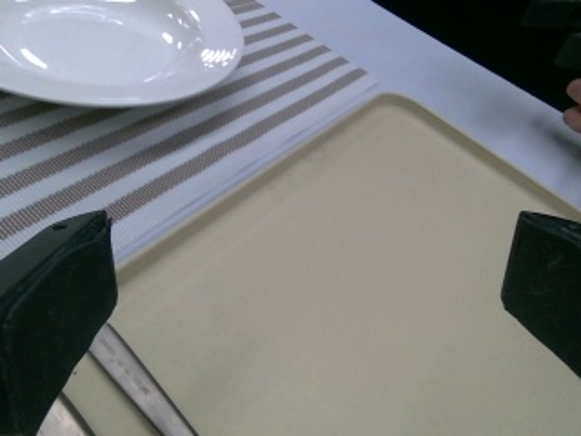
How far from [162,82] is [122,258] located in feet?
0.39

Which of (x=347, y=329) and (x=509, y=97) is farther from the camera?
(x=509, y=97)

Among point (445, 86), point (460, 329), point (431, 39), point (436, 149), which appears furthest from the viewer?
point (431, 39)

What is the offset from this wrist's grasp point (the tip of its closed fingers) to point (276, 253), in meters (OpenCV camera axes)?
(-0.011, 0.018, 0.106)

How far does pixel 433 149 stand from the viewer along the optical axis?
342mm

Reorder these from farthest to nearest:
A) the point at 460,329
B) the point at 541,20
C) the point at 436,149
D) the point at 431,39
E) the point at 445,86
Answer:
1. the point at 431,39
2. the point at 445,86
3. the point at 541,20
4. the point at 436,149
5. the point at 460,329

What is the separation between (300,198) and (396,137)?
0.13 m

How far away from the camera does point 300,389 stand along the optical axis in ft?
0.57

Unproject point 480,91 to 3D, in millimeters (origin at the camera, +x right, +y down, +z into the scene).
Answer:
(213, -142, 456)

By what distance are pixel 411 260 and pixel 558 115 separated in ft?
1.17

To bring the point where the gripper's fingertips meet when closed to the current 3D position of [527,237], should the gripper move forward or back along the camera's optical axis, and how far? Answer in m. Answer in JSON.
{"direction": "back", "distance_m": 0.025}

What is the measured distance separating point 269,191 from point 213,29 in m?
0.14

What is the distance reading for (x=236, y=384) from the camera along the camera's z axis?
0.17 metres

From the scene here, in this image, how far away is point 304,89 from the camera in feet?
1.12

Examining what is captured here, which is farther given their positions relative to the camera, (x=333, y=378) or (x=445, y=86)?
(x=445, y=86)

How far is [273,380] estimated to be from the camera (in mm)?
174

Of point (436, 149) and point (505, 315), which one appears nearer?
point (505, 315)

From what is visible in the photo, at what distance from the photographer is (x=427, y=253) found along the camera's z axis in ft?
0.85

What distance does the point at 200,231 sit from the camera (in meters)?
0.21

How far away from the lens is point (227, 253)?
20.6cm

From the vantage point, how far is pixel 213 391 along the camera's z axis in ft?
0.53

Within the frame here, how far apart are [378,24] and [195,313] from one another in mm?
448

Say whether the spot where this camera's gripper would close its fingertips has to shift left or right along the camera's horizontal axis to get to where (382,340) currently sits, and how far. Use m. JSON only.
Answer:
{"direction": "right", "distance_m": 0.044}

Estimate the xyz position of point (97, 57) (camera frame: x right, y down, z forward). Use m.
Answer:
(-0.139, -0.115, 0.273)

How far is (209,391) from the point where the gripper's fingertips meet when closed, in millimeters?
94

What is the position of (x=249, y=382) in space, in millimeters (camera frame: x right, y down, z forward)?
(-18, 71, 169)

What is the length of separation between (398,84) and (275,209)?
0.807 ft
